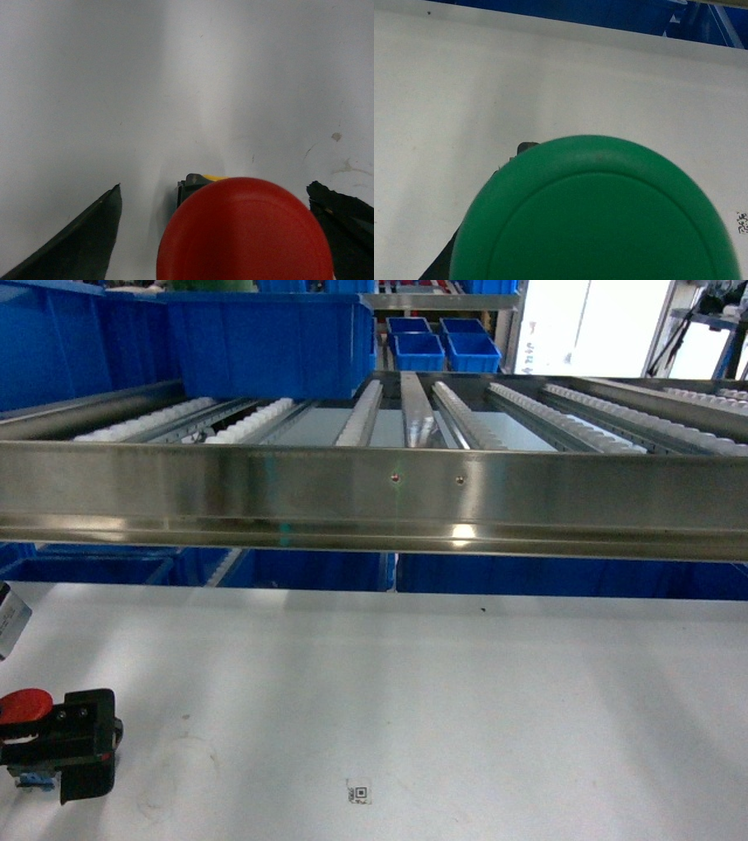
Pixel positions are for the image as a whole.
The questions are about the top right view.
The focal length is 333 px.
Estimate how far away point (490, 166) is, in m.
0.29
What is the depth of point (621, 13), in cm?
71.8
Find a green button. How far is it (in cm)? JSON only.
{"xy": [595, 226], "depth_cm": 6.5}
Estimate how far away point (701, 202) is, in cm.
6.8
